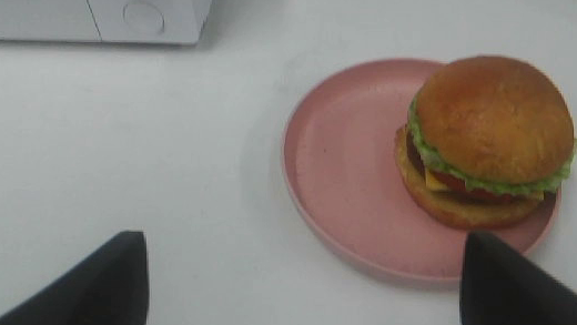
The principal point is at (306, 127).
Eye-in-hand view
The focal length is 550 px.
Operator: Find the displacement vector from the gripper fingertips to the burger, in cm, with components along the camera axes, x right, y down, z forward.
Robot: (11.5, -2.0, 23.5)
Operator: camera frame (x right, y down, z forward): where is the round button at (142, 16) relative to the fingertip point, in cm?
Robot: (-15.0, -13.1, 38.5)
